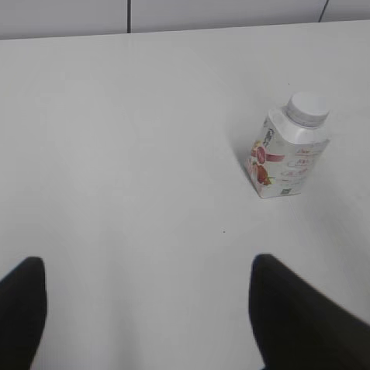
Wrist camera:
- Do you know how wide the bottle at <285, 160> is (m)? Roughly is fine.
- Roughly 0.04 m.
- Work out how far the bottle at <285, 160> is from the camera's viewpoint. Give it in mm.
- Roughly 280 mm.
